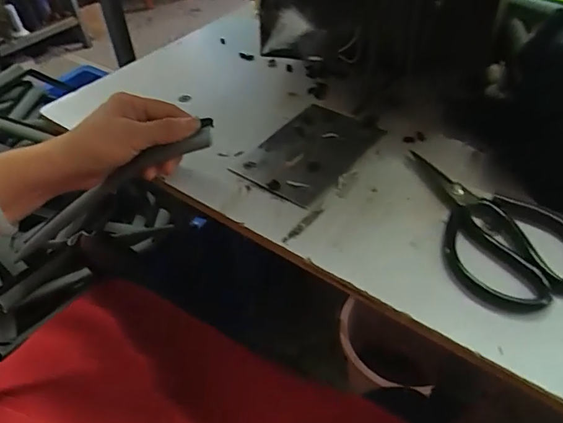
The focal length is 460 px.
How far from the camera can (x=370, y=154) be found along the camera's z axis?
1.494 ft

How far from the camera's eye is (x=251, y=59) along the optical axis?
60.8cm

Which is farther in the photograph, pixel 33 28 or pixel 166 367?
pixel 33 28

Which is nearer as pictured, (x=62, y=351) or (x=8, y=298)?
(x=62, y=351)

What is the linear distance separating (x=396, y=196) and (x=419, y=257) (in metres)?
0.068

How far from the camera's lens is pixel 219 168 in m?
0.452

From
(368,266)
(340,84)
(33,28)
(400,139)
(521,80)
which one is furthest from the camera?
(33,28)

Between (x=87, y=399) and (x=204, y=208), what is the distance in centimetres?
21.1

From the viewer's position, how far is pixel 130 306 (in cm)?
53.0

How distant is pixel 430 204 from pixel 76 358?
0.374 m

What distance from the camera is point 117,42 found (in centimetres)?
113.6

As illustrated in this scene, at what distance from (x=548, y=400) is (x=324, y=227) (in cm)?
19.4

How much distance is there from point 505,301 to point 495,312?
0.011m

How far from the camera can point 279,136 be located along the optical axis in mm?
475

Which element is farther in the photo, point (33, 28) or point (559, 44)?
point (33, 28)

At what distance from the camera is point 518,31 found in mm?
471

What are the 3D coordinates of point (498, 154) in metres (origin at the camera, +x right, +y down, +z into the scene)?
(0.204, -0.053, 0.430)

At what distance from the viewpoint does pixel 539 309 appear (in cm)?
31.4

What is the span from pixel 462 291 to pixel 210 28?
51.3 cm

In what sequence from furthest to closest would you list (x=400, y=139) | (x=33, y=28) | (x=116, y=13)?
(x=33, y=28) → (x=116, y=13) → (x=400, y=139)

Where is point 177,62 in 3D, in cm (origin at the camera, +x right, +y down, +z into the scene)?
(-15.4, -21.9, 67.7)

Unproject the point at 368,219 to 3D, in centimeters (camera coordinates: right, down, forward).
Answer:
(7.4, 0.7, 38.5)

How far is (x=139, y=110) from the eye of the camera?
0.416 metres
